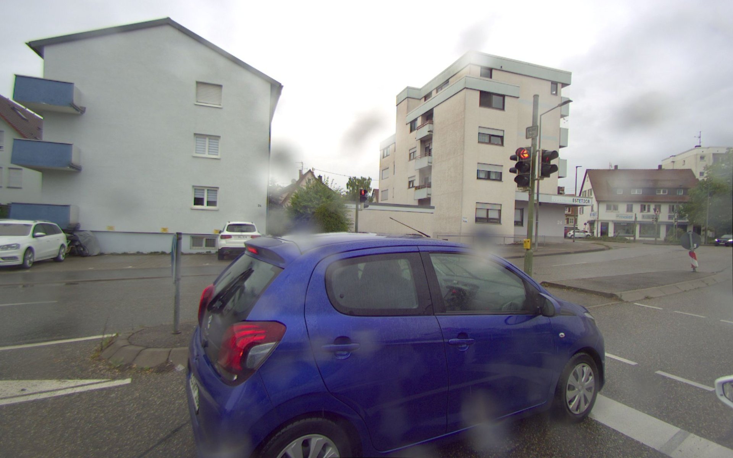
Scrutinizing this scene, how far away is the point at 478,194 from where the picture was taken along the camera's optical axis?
2985cm

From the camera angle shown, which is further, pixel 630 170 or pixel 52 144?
pixel 630 170

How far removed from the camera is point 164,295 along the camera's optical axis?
62.8 feet

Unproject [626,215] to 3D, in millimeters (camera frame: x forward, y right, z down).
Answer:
(67052, 45843, -2787)

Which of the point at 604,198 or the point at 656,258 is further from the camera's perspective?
the point at 604,198

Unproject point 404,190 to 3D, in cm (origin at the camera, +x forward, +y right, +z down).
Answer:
(3900, 360, -415)

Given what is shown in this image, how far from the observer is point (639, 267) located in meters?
13.5

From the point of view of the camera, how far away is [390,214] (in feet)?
66.3

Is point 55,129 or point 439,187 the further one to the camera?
point 439,187

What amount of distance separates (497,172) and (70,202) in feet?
93.2

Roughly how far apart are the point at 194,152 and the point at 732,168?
70962 mm

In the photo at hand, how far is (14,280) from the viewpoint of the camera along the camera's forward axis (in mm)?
10989

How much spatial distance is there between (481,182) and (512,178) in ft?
75.3

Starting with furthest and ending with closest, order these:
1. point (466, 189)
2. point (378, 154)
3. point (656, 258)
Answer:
point (378, 154), point (466, 189), point (656, 258)

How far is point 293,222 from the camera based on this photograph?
18.3 m

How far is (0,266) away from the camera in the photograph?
439 inches

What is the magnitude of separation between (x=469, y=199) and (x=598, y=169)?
56266 millimetres

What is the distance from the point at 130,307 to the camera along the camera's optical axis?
1860 cm

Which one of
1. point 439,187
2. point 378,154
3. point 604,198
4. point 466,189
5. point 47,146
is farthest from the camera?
point 604,198

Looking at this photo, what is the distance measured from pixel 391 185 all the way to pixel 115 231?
109ft

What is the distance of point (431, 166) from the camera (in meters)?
33.8

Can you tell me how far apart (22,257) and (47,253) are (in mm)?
1699

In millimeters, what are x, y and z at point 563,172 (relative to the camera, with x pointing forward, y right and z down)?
(35028, 18113, -5325)
